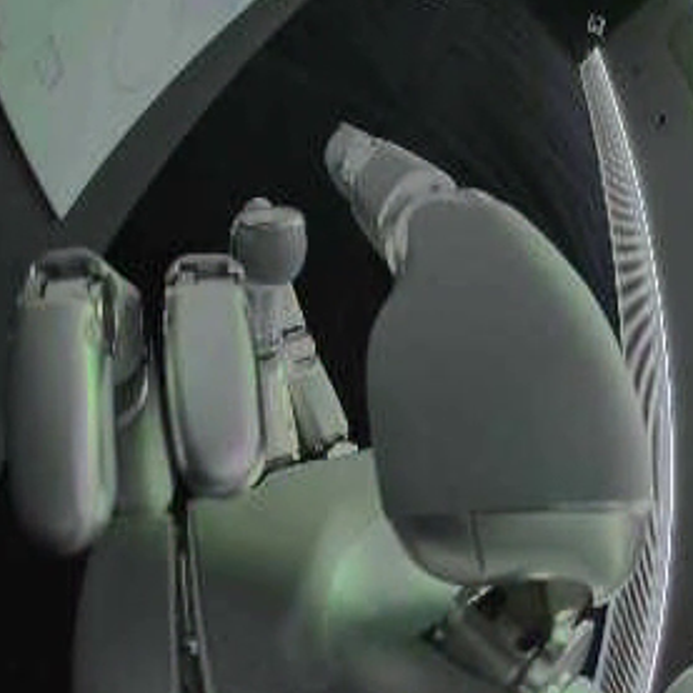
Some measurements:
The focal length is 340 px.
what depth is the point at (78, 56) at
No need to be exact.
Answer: 10 centimeters
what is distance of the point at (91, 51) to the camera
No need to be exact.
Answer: 11 centimeters
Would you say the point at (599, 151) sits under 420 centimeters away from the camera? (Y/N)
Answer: Y
